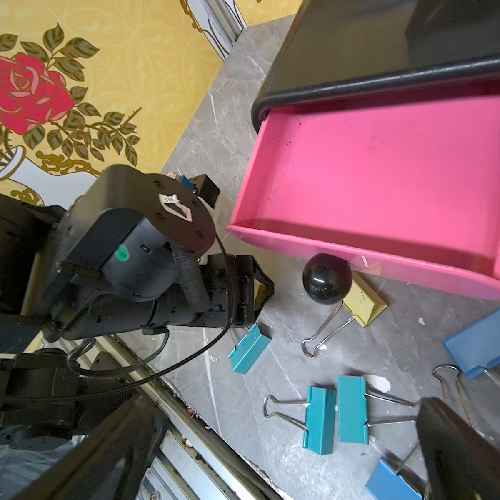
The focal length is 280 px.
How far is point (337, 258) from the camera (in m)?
0.166
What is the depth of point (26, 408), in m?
0.286
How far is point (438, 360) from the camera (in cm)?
24.8
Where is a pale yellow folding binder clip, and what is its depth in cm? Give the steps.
Position in the image: (363, 303)
Edge pixels: (305, 354), (370, 288)
Span in pixels = sqrt((370 - 305)^2 + (354 - 288)^2) = 93 px
True span ≈ 9.7 cm
Distance from the camera = focal length * true span / span in pixels = 280 * 9.7 / 93 = 29.2 cm
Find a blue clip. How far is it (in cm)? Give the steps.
Position in the image: (250, 348)
Edge pixels: (232, 369), (261, 333)
Span in pixels = sqrt((261 - 232)^2 + (369 - 333)^2) = 46 px
True span ≈ 5.0 cm
Distance from the camera = focal length * true span / span in pixels = 280 * 5.0 / 46 = 30.4 cm
